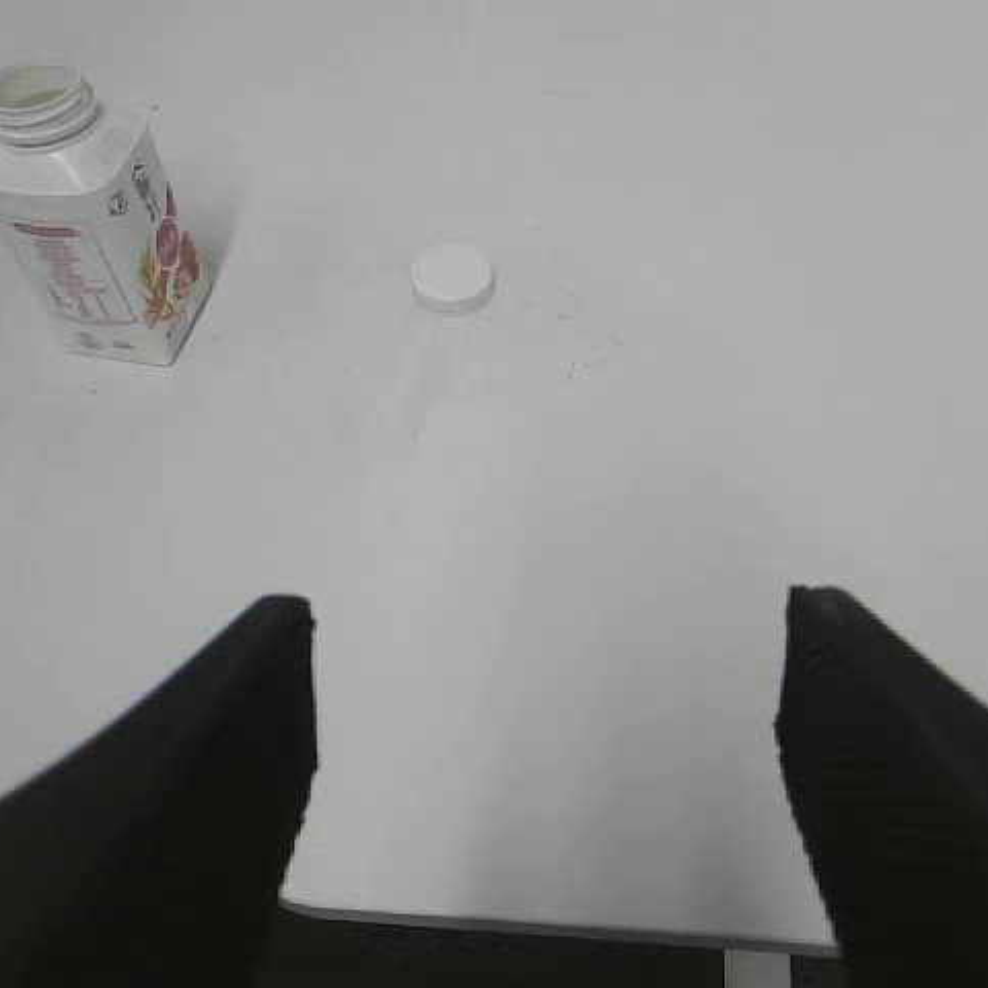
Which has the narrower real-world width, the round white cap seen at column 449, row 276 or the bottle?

round white cap

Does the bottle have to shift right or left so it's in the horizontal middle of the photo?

right

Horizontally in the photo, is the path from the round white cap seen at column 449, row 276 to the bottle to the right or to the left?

left

